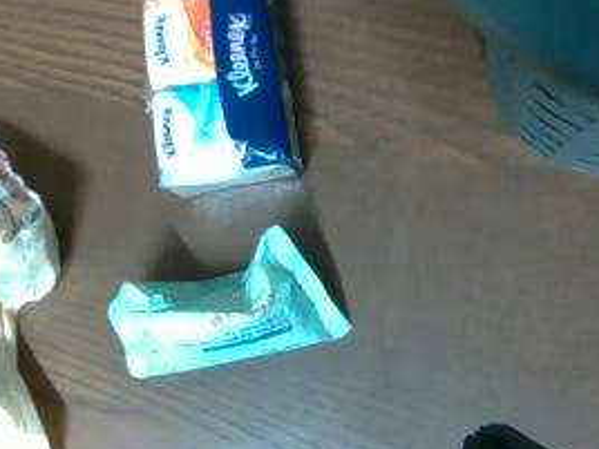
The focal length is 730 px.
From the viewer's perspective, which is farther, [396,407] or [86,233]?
[86,233]

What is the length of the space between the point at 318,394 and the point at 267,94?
0.169m

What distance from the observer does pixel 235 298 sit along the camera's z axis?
386 mm

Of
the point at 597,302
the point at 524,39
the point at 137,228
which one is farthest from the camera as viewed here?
the point at 137,228

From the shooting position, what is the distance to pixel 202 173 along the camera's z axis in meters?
0.385

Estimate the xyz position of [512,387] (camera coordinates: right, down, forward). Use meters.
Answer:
(0.108, 0.085, 0.407)

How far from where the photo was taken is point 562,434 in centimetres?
40.2

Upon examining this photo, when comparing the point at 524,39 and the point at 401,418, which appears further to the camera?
the point at 401,418

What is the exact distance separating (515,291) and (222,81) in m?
0.191

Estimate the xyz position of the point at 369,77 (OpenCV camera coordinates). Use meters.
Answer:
(0.039, -0.086, 0.434)

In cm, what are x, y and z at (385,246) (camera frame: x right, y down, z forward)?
(4.6, 1.2, 42.2)

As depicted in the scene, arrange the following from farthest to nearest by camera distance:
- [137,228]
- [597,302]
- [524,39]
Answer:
[137,228] > [597,302] > [524,39]

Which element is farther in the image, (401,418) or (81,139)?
(81,139)

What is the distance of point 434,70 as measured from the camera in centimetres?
43.0

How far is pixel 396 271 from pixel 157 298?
0.134m

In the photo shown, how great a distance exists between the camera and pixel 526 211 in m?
0.416

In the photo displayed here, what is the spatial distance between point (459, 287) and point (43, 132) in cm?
27.2

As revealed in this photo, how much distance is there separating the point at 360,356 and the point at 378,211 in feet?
0.268

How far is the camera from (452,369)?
41.1 cm

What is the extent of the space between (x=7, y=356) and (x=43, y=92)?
17.3cm

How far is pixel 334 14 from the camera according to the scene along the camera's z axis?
44.0 centimetres

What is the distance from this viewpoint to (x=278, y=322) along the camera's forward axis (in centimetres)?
38.2

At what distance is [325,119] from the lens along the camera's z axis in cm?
43.4
